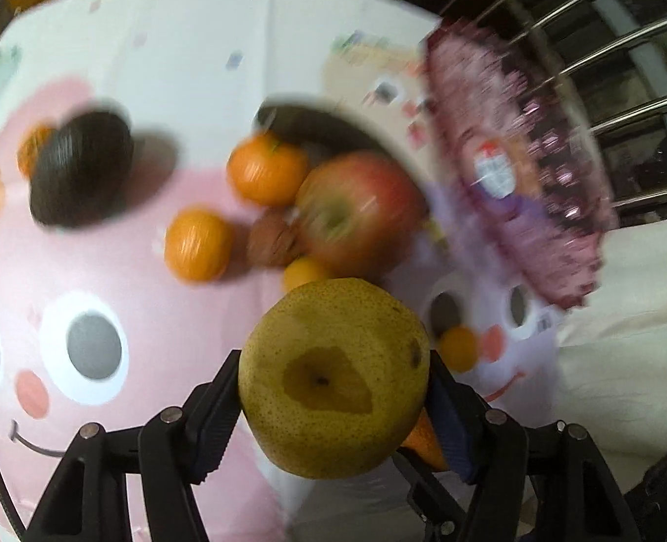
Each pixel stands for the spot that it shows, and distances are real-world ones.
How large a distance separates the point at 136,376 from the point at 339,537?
0.638 ft

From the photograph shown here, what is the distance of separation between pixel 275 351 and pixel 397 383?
37 millimetres

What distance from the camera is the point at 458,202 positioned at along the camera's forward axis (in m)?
0.243

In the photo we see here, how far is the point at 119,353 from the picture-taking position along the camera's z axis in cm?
13.8

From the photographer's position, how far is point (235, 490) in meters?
0.151

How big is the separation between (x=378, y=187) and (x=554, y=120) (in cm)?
30.9

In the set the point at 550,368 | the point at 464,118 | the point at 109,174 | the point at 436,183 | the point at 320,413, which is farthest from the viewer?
the point at 550,368

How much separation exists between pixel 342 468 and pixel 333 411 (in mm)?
21

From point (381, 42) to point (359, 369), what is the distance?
0.307 meters

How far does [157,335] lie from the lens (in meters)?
0.149

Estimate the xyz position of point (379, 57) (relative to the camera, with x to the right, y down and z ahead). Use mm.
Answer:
(45, -205, 235)

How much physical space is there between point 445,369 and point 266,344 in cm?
6.0

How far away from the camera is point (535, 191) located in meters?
0.286

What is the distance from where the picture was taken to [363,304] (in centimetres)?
9.0

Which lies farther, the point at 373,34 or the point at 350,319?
the point at 373,34

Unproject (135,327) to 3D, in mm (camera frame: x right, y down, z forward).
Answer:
(-114, 32, 144)

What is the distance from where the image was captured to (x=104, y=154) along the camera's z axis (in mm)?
112

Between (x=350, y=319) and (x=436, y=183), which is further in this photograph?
(x=436, y=183)

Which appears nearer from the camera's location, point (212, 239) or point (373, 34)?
point (212, 239)

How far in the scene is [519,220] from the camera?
0.884 ft

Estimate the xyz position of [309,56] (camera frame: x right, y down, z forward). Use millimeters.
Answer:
(-20, -180, 207)

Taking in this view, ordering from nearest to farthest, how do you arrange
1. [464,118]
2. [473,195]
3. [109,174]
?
[109,174], [473,195], [464,118]

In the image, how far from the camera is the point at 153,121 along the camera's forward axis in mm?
158
